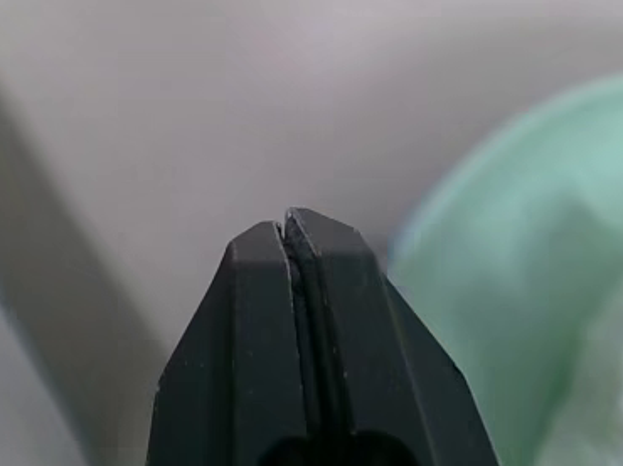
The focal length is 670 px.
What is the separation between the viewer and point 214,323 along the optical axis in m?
0.071

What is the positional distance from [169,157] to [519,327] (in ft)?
0.252

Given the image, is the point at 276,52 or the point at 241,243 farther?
the point at 276,52

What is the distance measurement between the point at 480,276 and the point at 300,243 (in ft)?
0.201

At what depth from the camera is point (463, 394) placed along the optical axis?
6.8 centimetres

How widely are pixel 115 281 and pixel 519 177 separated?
0.084 m

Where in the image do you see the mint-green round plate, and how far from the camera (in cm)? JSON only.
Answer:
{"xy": [529, 224], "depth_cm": 14.0}

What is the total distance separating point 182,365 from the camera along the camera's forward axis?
6.7 centimetres

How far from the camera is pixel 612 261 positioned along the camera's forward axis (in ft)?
0.461

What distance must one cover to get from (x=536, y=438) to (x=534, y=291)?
0.027m

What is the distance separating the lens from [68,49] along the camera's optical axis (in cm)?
14.1

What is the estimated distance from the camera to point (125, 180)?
0.441 feet

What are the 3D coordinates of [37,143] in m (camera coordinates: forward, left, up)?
(0.132, 0.057, 0.018)

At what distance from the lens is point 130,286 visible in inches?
4.96

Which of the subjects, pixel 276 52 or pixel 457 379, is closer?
pixel 457 379

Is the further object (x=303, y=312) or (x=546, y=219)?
(x=546, y=219)

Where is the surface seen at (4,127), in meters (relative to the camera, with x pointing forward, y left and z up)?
(0.131, 0.064, 0.022)

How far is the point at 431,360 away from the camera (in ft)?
0.228
